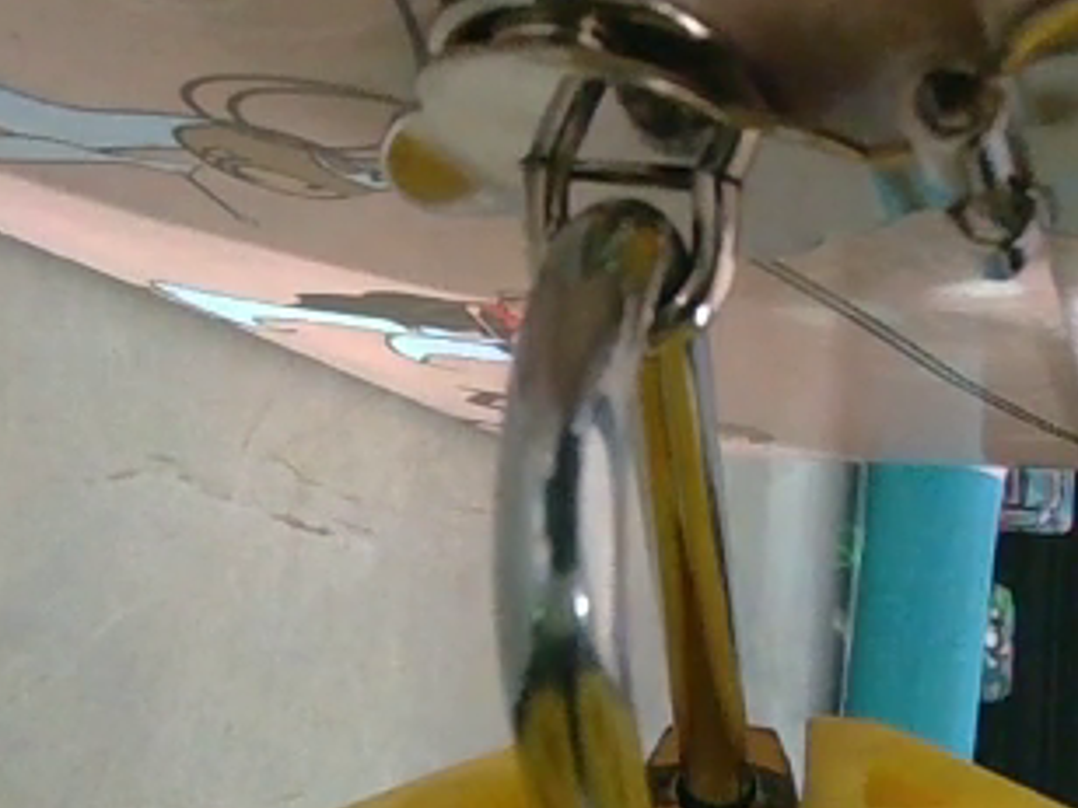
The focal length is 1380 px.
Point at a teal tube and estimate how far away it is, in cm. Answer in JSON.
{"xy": [929, 519], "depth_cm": 35.0}
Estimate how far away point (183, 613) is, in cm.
11.7
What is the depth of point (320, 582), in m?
0.137
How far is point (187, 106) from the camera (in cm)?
6.9
